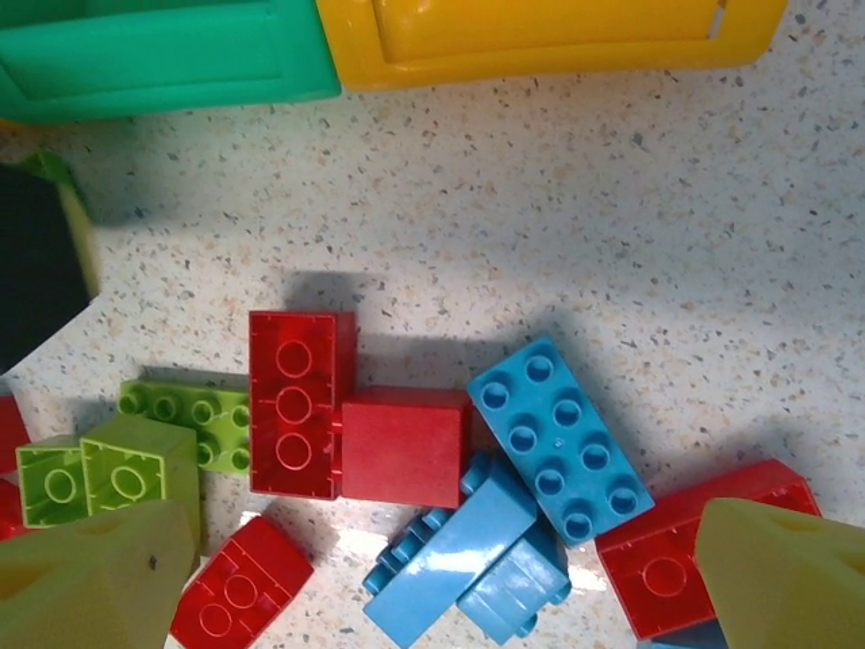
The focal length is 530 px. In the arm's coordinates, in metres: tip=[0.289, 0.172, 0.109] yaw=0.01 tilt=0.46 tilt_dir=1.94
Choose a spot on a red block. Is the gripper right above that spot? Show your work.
Red block: pixel (406, 446)
Spot straight below the gripper: (483, 428)
Gap right in the image: about -0.023 m
Gap up in the image: about -0.004 m
Image right, in the arm's axes = (cos(yaw), sin(yaw)) = (cos(0.01), sin(0.01)) = (1.000, 0.010)
Image up, in the arm's axes = (-sin(yaw), cos(yaw)) = (-0.010, 1.000)
Move = gap right * image right + gap up * image up = -0.023 * (1.000, 0.010) + (-0.004) * (-0.010, 1.000) = (-0.023, -0.004) m
Goal = tip + move = (0.289, 0.172) + (-0.023, -0.004) = (0.266, 0.168) m
Length of the move = sqrt((-0.023)^2 + (-0.004)^2) = 0.023 m
Lined up (within 0.02 m)? 0.023 >= 0.02, so no
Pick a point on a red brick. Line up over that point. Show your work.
Red brick: pixel (302, 403)
Spot straight below the gripper: (483, 428)
Gap right in the image: about -0.062 m
Gap up in the image: about 0.007 m
Image right, in the arm's axes = (cos(yaw), sin(yaw)) = (cos(0.01), sin(0.01)) = (1.000, 0.010)
Image up, in the arm's axes = (-sin(yaw), cos(yaw)) = (-0.010, 1.000)
Move = gap right * image right + gap up * image up = -0.062 * (1.000, 0.010) + 0.007 * (-0.010, 1.000) = (-0.062, 0.006) m
Goal = tip + move = (0.289, 0.172) + (-0.062, 0.006) = (0.227, 0.178) m
Length of the move = sqrt((-0.062)^2 + 0.006^2) = 0.062 m
Lined up before the move (within 0.02 m)? 0.062 >= 0.02, so no
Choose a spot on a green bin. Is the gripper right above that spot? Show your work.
Green bin: pixel (162, 54)
Spot straight below the gripper: (483, 428)
Gap right in the image: about -0.094 m
Gap up in the image: about 0.118 m
Image right, in the arm's axes = (cos(yaw), sin(yaw)) = (cos(0.01), sin(0.01)) = (1.000, 0.010)
Image up, in the arm's axes = (-sin(yaw), cos(yaw)) = (-0.010, 1.000)
Move = gap right * image right + gap up * image up = -0.094 * (1.000, 0.010) + 0.118 * (-0.010, 1.000) = (-0.095, 0.117) m
Goal = tip + move = (0.289, 0.172) + (-0.095, 0.117) = (0.194, 0.289) m
Length of the move = sqrt((-0.095)^2 + 0.117^2) = 0.151 m
Lined up (within 0.02 m)? 0.151 >= 0.02, so no
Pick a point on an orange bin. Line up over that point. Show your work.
Orange bin: pixel (541, 34)
Spot straight below the gripper: (483, 428)
Gap right in the image: about 0.019 m
Gap up in the image: about 0.112 m
Image right, in the arm's axes = (cos(yaw), sin(yaw)) = (cos(0.01), sin(0.01)) = (1.000, 0.010)
Image up, in the arm's axes = (-sin(yaw), cos(yaw)) = (-0.010, 1.000)
Move = gap right * image right + gap up * image up = 0.019 * (1.000, 0.010) + 0.112 * (-0.010, 1.000) = (0.018, 0.112) m
Goal = tip + move = (0.289, 0.172) + (0.018, 0.112) = (0.307, 0.284) m
Length of the move = sqrt(0.018^2 + 0.112^2) = 0.113 m
Lined up before the move (within 0.02 m)? 0.113 >= 0.02, so no
